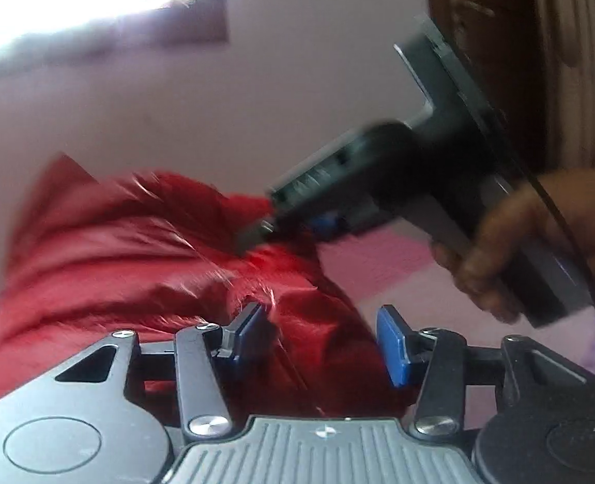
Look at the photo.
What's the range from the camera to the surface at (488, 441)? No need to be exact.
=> approximately 5 centimeters
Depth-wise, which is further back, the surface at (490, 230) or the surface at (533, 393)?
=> the surface at (490, 230)
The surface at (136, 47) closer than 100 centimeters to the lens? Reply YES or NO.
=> YES
